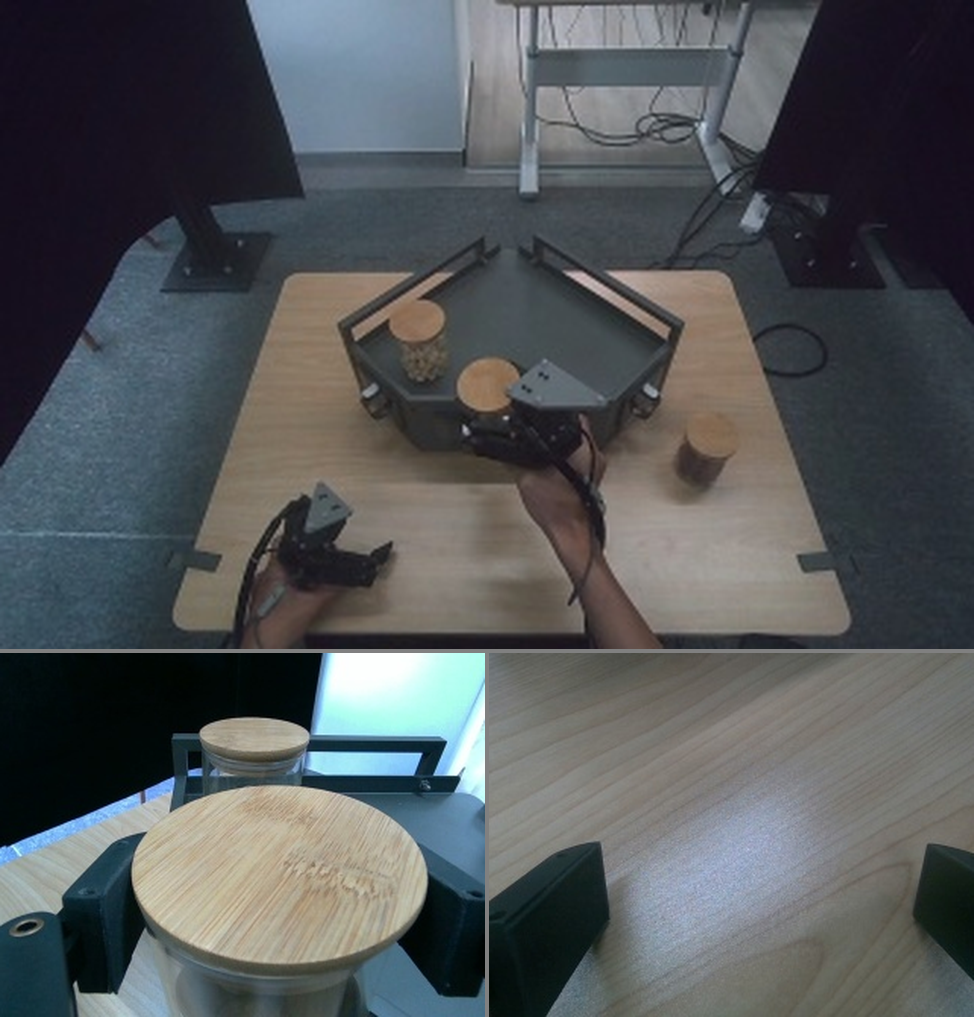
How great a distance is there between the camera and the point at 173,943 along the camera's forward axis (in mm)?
60

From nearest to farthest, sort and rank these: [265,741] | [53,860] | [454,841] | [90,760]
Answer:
[265,741]
[454,841]
[53,860]
[90,760]

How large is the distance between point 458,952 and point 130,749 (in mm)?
1190

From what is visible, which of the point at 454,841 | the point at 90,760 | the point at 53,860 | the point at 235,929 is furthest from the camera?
the point at 90,760

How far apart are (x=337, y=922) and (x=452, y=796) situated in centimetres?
29.1

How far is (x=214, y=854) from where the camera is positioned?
3.02 inches

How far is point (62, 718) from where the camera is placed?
0.94 meters

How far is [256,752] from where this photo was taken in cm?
15.6

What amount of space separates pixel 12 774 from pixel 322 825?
1074mm

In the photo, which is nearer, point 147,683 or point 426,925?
point 426,925

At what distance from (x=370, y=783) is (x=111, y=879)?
0.868 ft

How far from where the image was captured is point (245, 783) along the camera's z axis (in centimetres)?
16.9

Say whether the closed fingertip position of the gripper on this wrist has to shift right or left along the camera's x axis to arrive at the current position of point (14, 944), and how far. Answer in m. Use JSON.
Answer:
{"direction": "left", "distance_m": 0.046}

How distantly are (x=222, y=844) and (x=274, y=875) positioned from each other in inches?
0.63

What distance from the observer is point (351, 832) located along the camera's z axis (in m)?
0.08

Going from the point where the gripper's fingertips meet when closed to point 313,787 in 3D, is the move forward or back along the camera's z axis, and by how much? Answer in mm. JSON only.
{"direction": "forward", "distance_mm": 171}

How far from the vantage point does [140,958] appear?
0.881 ft

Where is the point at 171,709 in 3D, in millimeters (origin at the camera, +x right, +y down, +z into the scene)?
(-252, -447, 1172)

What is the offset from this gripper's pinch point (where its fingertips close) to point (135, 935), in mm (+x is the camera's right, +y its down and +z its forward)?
(-32, 18, -30)

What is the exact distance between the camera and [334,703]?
1.61m

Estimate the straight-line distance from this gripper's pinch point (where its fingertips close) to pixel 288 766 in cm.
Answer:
7.1

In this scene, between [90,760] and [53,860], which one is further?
[90,760]

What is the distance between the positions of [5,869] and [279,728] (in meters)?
0.34

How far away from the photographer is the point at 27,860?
14.32 inches

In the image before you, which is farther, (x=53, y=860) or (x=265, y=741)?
(x=53, y=860)

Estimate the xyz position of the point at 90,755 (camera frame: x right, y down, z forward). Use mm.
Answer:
(-490, -256, 1045)

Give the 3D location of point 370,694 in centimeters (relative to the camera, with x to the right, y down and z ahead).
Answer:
(57.1, -62.6, 148.7)
